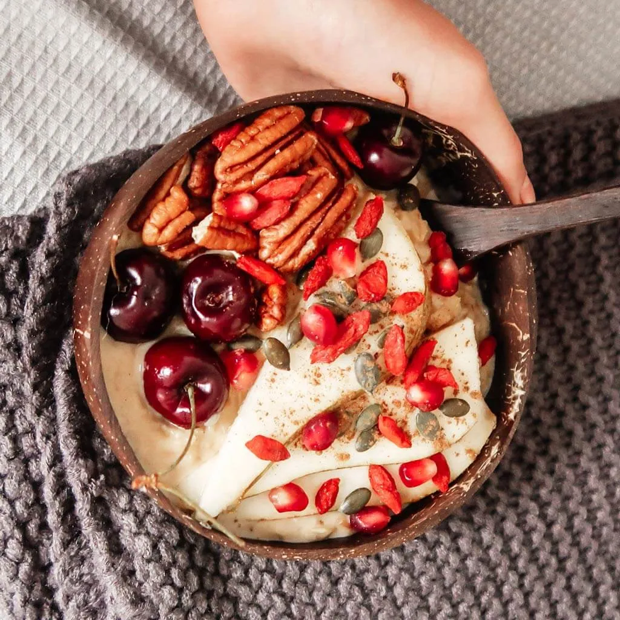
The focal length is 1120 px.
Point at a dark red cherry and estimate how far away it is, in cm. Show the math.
Position in the image: (139, 295)
Opposite edges: (126, 341), (152, 252)
Size in pixels = √((152 − 126)² + (341 − 252)²) = 93 px
Actual size ≈ 2.6 cm
Distance from the camera = focal length × actual size / size in pixels = 1120 × 2.6 / 93 = 31.3 cm
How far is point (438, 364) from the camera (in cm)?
34.5
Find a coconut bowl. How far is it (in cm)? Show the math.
Position in the image: (497, 294)
Opposite edges: (77, 290), (535, 346)
Size in pixels = √((535 − 77)² + (346 − 290)²) = 461 px
Actual size ≈ 13.8 cm
Distance from the camera = focal length × actual size / size in pixels = 1120 × 13.8 / 461 = 33.5 cm
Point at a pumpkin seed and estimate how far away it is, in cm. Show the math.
Position in the image: (367, 371)
Opposite edges: (362, 353), (370, 391)
Size in pixels = √((370 − 362)² + (391 − 353)²) = 39 px
Actual size ≈ 1.2 cm
Distance from the camera = focal length × actual size / size in pixels = 1120 × 1.2 / 39 = 34.5 cm
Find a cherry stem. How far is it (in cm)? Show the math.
Position in the image: (191, 429)
Opposite edges: (169, 473), (192, 384)
Size in pixels = √((192 − 169)² + (473 − 384)²) = 92 px
Actual size ≈ 2.6 cm
Distance from the camera = focal length × actual size / size in pixels = 1120 × 2.6 / 92 = 31.7 cm
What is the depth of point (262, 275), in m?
0.33
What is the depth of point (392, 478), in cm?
34.3
